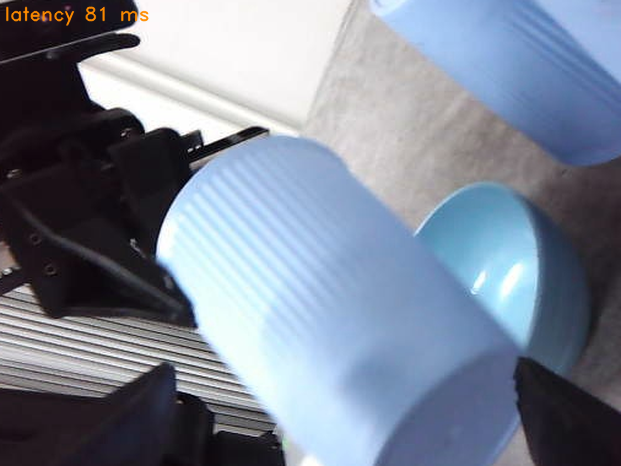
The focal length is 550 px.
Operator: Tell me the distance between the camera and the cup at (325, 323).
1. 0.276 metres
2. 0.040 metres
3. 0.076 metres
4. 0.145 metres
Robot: 4. 0.145 metres
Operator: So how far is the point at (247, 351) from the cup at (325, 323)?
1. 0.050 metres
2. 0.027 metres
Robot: 2. 0.027 metres
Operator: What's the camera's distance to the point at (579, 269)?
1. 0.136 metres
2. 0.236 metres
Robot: 2. 0.236 metres
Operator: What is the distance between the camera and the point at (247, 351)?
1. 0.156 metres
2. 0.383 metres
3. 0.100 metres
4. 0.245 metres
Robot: 1. 0.156 metres
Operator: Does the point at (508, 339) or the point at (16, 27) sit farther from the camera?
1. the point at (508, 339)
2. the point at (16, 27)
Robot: 2. the point at (16, 27)
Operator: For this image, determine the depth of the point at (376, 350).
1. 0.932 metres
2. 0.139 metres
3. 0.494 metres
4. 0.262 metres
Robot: 2. 0.139 metres
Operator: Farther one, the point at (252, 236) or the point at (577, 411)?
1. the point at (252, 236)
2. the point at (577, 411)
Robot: 1. the point at (252, 236)
